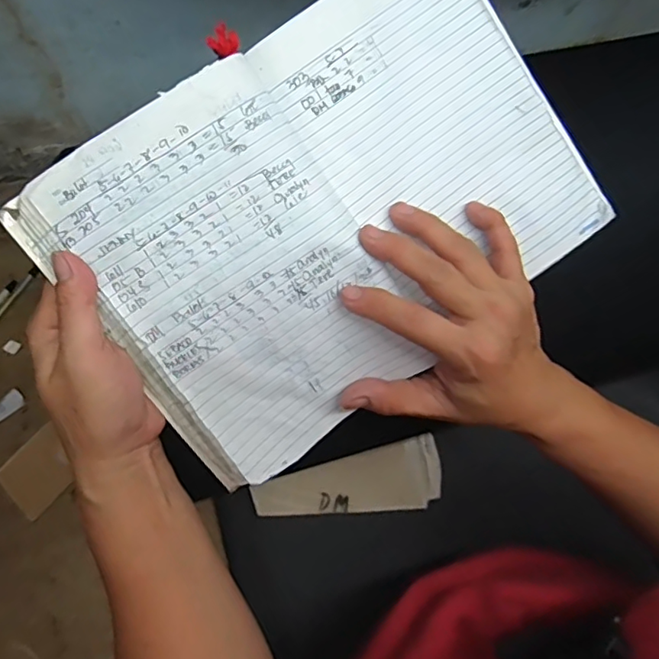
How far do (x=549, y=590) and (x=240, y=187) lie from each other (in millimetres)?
319

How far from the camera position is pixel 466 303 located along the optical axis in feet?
0.937

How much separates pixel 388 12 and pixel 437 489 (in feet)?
1.328

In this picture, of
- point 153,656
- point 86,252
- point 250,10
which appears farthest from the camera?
point 250,10

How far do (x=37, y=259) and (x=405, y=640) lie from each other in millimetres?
317

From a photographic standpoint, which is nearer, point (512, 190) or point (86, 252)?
point (86, 252)

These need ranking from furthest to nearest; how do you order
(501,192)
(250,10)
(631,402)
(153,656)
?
(631,402) > (250,10) > (501,192) > (153,656)

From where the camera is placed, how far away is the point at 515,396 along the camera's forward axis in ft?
1.013

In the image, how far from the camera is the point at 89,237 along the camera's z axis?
0.244 m

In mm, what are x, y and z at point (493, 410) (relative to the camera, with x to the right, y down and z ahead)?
(87, 41, 309)

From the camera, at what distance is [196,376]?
282 millimetres

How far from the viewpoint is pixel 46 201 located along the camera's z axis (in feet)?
0.748

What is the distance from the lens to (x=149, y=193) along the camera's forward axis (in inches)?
9.74

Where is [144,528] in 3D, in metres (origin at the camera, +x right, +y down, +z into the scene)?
(-0.094, 0.098, 0.279)

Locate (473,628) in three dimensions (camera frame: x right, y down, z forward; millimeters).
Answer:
(86, 180, 365)

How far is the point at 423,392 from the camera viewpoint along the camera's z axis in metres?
0.313

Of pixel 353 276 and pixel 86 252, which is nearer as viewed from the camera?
pixel 86 252

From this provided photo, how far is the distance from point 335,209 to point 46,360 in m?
0.161

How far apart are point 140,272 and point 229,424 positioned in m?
0.094

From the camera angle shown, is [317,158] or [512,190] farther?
[512,190]

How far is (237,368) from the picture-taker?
289 millimetres

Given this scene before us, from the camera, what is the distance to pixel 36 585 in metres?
0.460

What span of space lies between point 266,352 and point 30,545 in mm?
331
